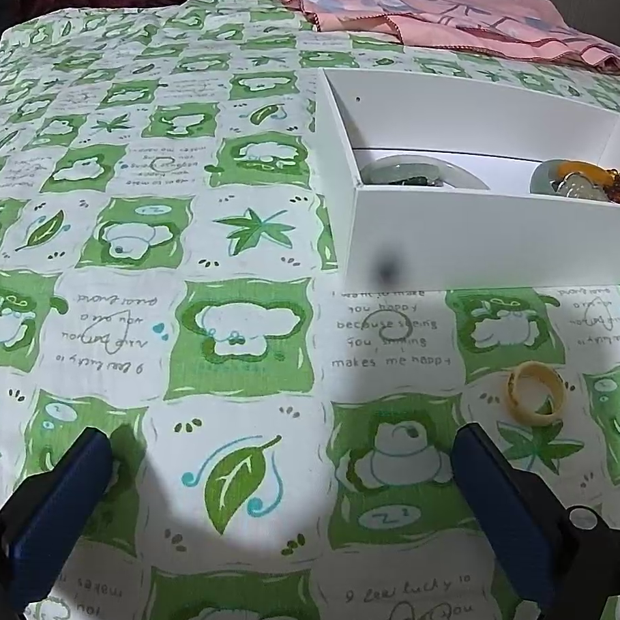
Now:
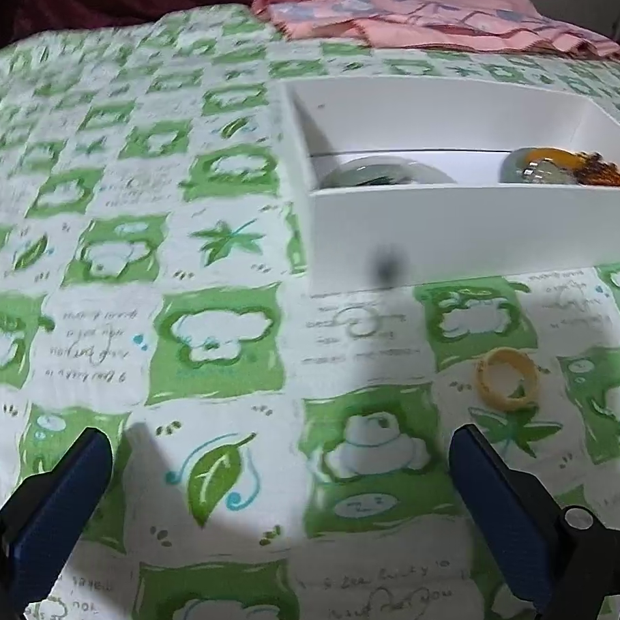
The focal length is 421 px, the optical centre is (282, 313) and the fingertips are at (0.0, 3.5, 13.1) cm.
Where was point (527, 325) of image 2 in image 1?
[555, 340]
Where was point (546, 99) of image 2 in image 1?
[577, 111]
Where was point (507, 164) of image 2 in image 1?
[539, 174]
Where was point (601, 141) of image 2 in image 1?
out of view
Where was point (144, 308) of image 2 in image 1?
[166, 296]
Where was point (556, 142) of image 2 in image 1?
[587, 157]
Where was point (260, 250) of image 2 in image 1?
[289, 243]
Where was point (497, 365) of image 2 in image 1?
[526, 379]
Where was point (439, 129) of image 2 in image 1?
[472, 133]
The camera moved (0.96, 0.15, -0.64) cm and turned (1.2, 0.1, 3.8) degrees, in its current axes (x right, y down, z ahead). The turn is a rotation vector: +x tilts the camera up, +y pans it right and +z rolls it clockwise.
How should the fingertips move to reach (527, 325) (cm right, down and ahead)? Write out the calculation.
Same point in image 1: (555, 340)
Lens distortion: too large to triangulate
Estimated depth ≈ 13.7 cm
Right of the camera ≈ 9.1 cm
Down from the camera ≈ 0.4 cm
Offset = (right, down, depth) - fingertips = (9.1, 0.4, 13.7) - (0.0, 3.5, 13.1) = (9.1, -3.1, 0.6) cm
If I closed now, would that point be between the fingertips? no
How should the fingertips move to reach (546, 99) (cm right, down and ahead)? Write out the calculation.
Same point in image 1: (577, 111)
Lens distortion: too large to triangulate
Estimated depth ≈ 17.9 cm
Right of the camera ≈ 14.8 cm
Down from the camera ≈ -12.1 cm
Offset = (right, down, depth) - fingertips = (14.8, -12.1, 17.9) - (0.0, 3.5, 13.1) = (14.8, -15.6, 4.8) cm
If I closed now, would that point be between the fingertips? no
